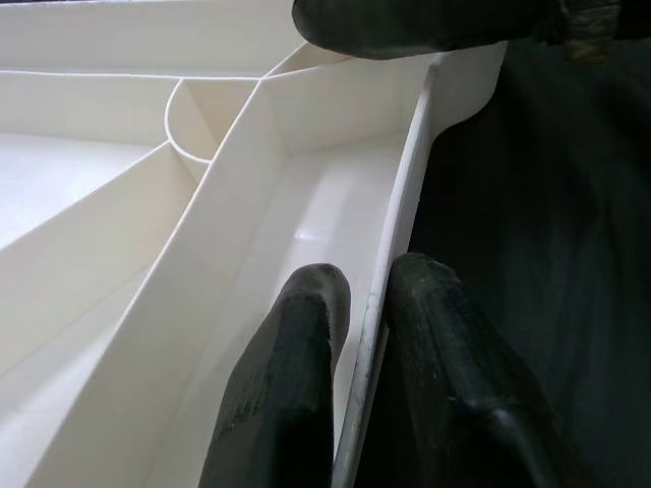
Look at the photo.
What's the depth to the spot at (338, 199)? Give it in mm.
It's 165 millimetres away.
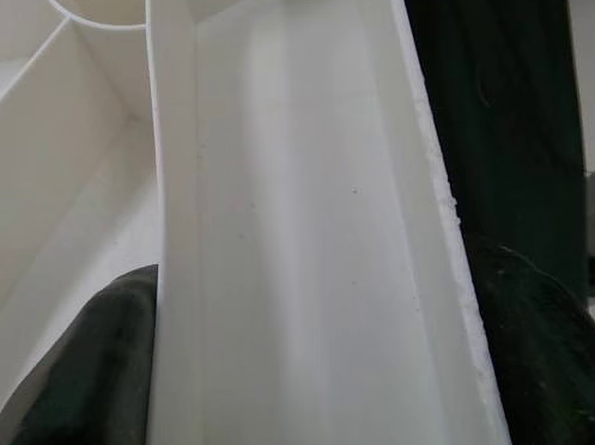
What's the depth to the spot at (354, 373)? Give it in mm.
It's 98 millimetres away.
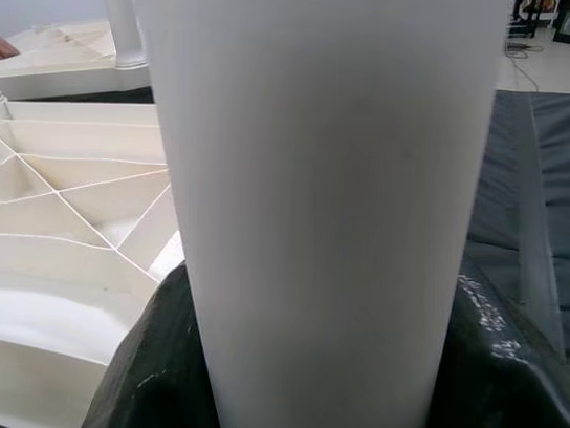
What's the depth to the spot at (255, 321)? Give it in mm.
It's 54 millimetres away.
